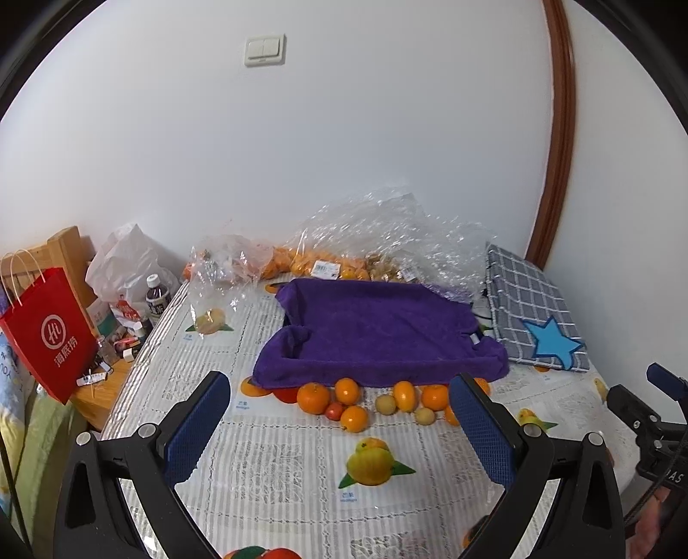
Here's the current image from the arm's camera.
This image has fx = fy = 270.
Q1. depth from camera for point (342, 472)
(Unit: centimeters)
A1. 24.5

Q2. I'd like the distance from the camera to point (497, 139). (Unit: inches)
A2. 20.0

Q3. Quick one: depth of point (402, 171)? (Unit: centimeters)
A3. 56.6

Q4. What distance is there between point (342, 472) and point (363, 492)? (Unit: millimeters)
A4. 33

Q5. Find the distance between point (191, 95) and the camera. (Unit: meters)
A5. 0.408

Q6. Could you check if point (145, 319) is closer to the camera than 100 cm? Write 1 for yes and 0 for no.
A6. 1

